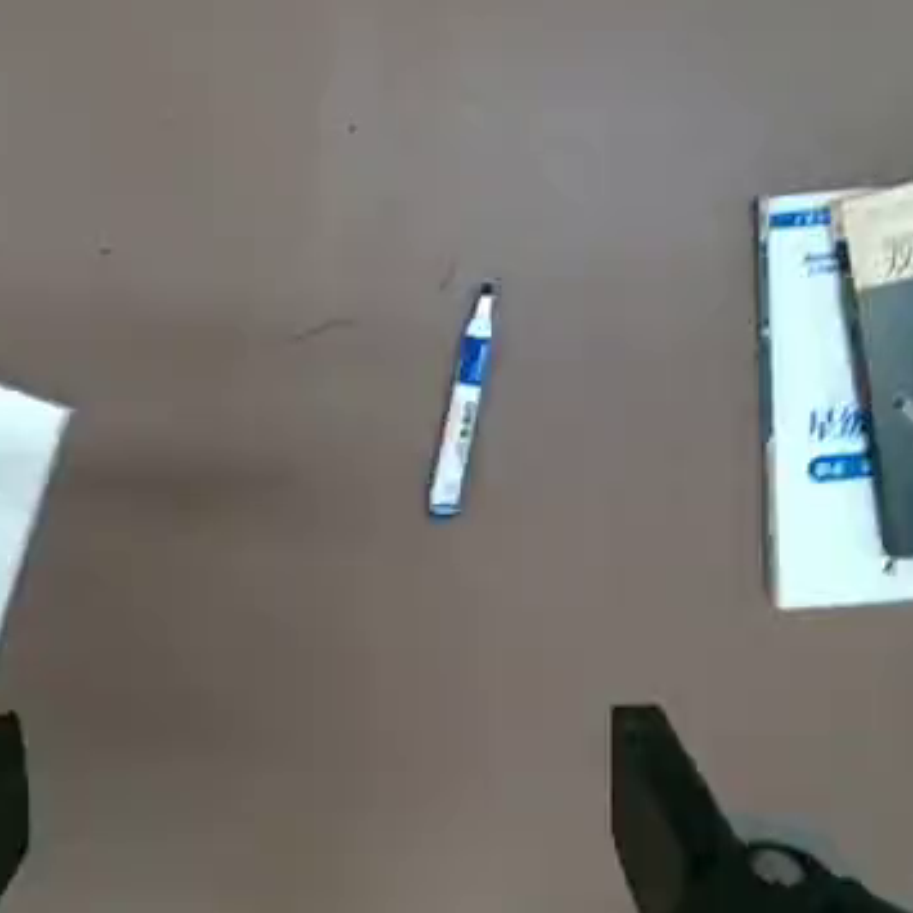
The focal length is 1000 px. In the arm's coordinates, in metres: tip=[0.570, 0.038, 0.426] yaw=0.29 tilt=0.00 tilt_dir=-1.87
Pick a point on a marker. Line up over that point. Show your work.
Marker: at (477, 335)
Where the gripper would land: (370, 373)
Offset right in the image ≈ 0.060 m
Offset up in the image ≈ 0.022 m
Image right, in the arm's axes = (cos(yaw), sin(yaw)) = (cos(0.29), sin(0.29)) = (0.958, 0.286)
Image up, in the arm's axes = (-sin(yaw), cos(yaw)) = (-0.286, 0.958)
Move = offset right × image right + offset up × image up = 0.060 × (0.958, 0.286) + 0.022 × (-0.286, 0.958) = (0.051, 0.038) m
Target = tip + move = (0.570, 0.038) + (0.051, 0.038) = (0.621, 0.076) m
Length of the move = √(0.051² + 0.038²) = 0.064 m
Lined up already (within 0.02 m)? 0.064 ≥ 0.02, so no
